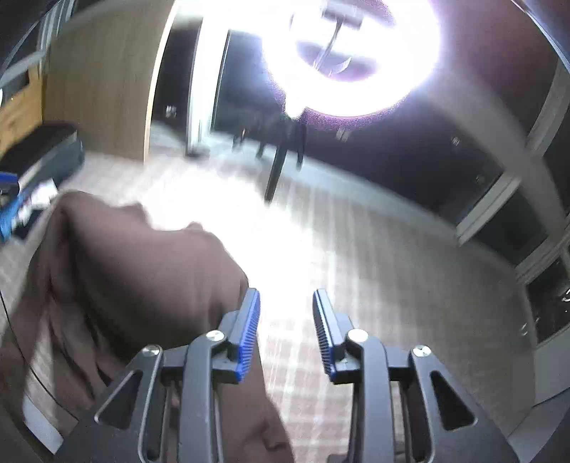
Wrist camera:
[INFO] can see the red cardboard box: Nope
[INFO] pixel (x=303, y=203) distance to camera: 49 centimetres
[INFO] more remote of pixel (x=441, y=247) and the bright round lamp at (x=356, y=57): Pixel (x=441, y=247)
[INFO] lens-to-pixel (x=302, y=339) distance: 31 centimetres
